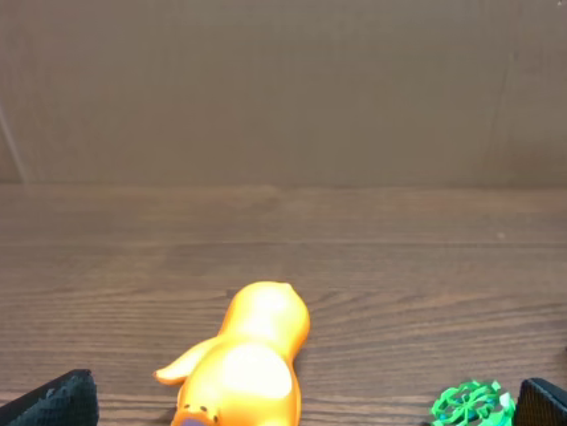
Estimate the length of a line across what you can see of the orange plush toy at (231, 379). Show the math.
True size ~ 7.9 cm
Edge pixels: (158, 379), (296, 379)
Size in pixels = 296 - 158 = 138 px
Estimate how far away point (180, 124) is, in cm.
56.8
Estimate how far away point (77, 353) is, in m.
0.328
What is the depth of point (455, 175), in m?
0.600
